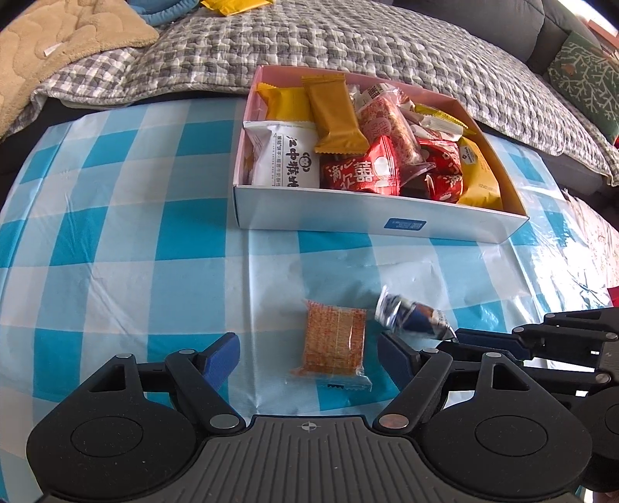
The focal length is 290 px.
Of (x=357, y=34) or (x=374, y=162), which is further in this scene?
(x=357, y=34)

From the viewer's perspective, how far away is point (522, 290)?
0.219 m

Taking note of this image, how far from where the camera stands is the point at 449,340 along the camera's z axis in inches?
6.18

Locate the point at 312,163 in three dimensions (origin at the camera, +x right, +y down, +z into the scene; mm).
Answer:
(1, -76, 202)

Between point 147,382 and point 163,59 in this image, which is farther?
point 163,59

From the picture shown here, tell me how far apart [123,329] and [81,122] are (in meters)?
0.293

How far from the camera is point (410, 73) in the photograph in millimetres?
301

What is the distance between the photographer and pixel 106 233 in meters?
0.194

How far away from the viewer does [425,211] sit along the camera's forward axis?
19.6cm

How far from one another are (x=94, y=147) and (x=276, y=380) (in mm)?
303

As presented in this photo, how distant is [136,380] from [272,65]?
31.3cm

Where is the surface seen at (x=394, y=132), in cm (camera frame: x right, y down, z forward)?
(6.4, -10.3, 19.7)

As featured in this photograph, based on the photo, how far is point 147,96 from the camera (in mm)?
260

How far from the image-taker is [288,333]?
183mm

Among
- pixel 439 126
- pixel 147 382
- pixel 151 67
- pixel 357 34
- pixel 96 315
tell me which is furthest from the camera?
pixel 357 34

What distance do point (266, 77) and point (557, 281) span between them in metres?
0.396

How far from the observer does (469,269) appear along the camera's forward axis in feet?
0.723

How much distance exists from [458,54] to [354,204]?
1.284 feet

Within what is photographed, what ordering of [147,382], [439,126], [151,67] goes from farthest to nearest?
[151,67]
[439,126]
[147,382]

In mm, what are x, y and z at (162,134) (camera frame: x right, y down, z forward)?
(-155, -140, 251)

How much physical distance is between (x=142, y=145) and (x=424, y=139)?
26.7 cm

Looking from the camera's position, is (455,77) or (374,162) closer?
(374,162)

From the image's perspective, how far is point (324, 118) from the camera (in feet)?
0.666
